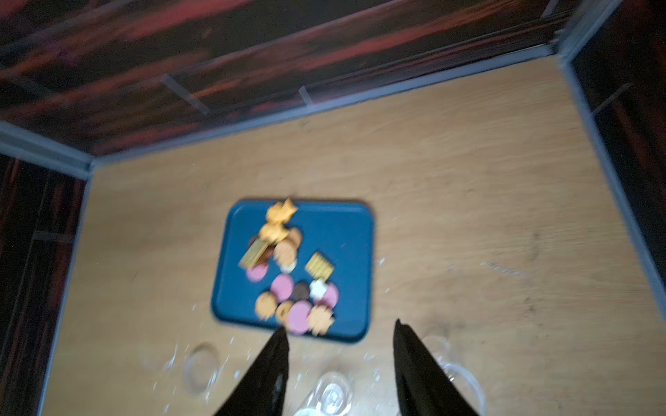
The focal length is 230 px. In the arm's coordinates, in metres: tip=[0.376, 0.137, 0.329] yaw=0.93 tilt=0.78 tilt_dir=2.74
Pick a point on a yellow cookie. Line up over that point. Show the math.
Yellow cookie: pixel (274, 233)
Going straight down, the gripper lands at: (380, 295)
Gap right in the picture: about -0.195 m
Gap up in the picture: about 0.102 m
Picture right, in the arm's axes = (cos(yaw), sin(yaw)) = (cos(0.93), sin(0.93)) = (0.598, 0.802)
Picture up, in the arm's axes = (-sin(yaw), cos(yaw)) = (-0.802, 0.598)
Move = gap right * picture right + gap up * picture up = -0.195 * (0.598, 0.802) + 0.102 * (-0.802, 0.598) = (-0.198, -0.095) m
Goal = tip + move = (0.376, 0.137) + (-0.198, -0.095) = (0.178, 0.042) m
Distance to move = sqrt((-0.198)^2 + (-0.095)^2) = 0.220 m
Lined up before moving (within 0.02 m)? 0.220 >= 0.02, so no
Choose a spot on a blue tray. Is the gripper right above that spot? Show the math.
Blue tray: pixel (336, 226)
Going straight down, the gripper lands at: (380, 295)
Gap right in the picture: about -0.077 m
Gap up in the picture: about 0.113 m
Picture right, in the arm's axes = (cos(yaw), sin(yaw)) = (cos(0.93), sin(0.93)) = (0.598, 0.802)
Picture up, in the arm's axes = (-sin(yaw), cos(yaw)) = (-0.802, 0.598)
Move = gap right * picture right + gap up * picture up = -0.077 * (0.598, 0.802) + 0.113 * (-0.802, 0.598) = (-0.137, 0.006) m
Goal = tip + move = (0.376, 0.137) + (-0.137, 0.006) = (0.239, 0.143) m
Distance to move = sqrt((-0.137)^2 + 0.006^2) = 0.137 m
Lined up (within 0.02 m)? 0.137 >= 0.02, so no
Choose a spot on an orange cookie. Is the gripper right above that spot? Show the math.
Orange cookie: pixel (267, 304)
Going straight down, the gripper lands at: (380, 295)
Gap right in the picture: about -0.201 m
Gap up in the picture: about -0.018 m
Picture right, in the arm's axes = (cos(yaw), sin(yaw)) = (cos(0.93), sin(0.93)) = (0.598, 0.802)
Picture up, in the arm's axes = (-sin(yaw), cos(yaw)) = (-0.802, 0.598)
Move = gap right * picture right + gap up * picture up = -0.201 * (0.598, 0.802) + (-0.018) * (-0.802, 0.598) = (-0.106, -0.172) m
Goal = tip + move = (0.376, 0.137) + (-0.106, -0.172) = (0.270, -0.035) m
Distance to move = sqrt((-0.106)^2 + (-0.172)^2) = 0.202 m
Lined up (within 0.02 m)? 0.202 >= 0.02, so no
